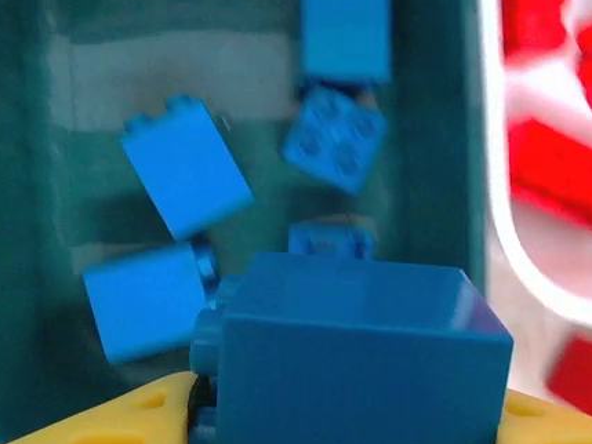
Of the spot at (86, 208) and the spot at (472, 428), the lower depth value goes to the spot at (472, 428).
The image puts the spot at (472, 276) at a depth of 175 mm.
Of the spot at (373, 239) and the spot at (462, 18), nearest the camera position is the spot at (462, 18).
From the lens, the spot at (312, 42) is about 196 mm away.
